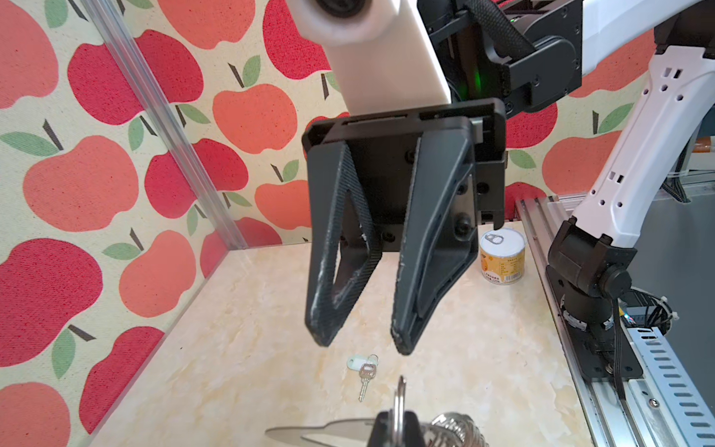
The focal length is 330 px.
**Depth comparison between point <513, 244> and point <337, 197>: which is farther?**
point <513, 244>

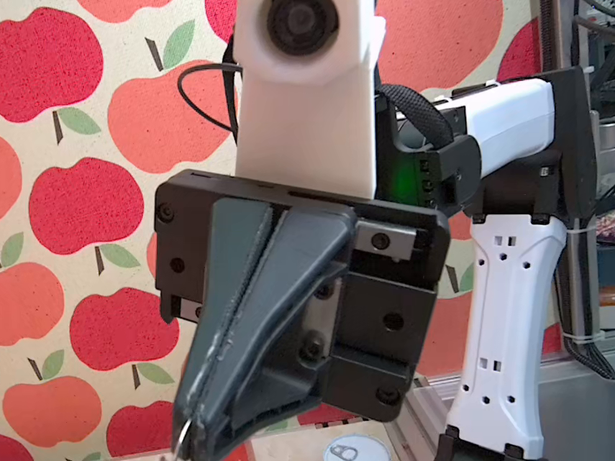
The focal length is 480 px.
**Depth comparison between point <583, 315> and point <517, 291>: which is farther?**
point <583, 315>

